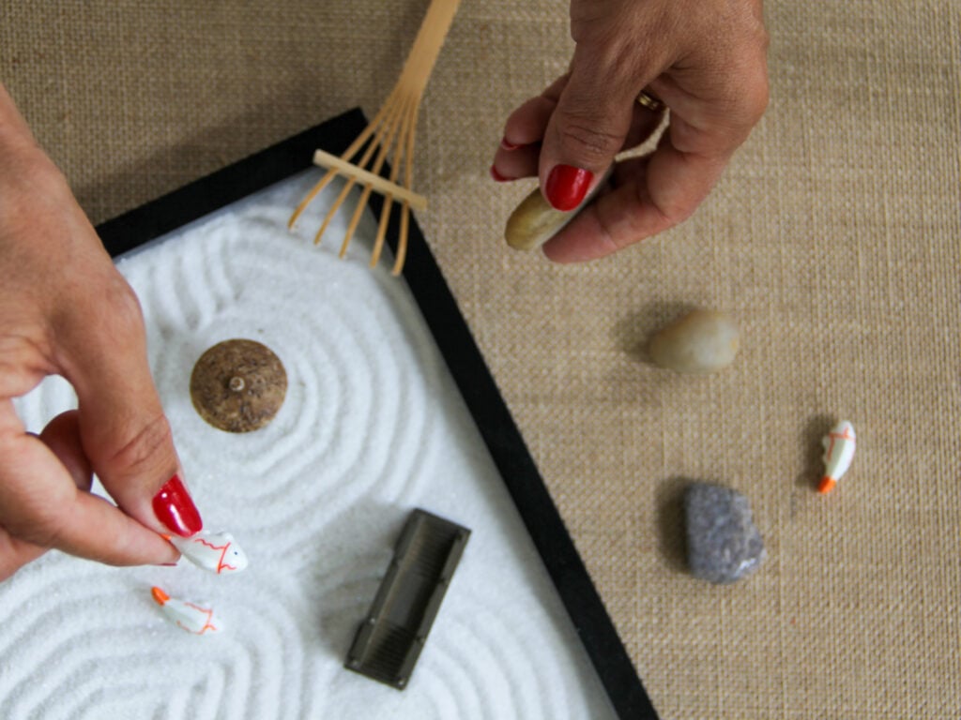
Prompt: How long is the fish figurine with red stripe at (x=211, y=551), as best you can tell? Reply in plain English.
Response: About 0.9 inches, I think.

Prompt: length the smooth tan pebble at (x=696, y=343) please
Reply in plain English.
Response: That's around 1.1 inches.

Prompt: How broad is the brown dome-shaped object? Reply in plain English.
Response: 1.1 inches

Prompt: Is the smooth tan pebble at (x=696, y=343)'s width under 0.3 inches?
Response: Nope.

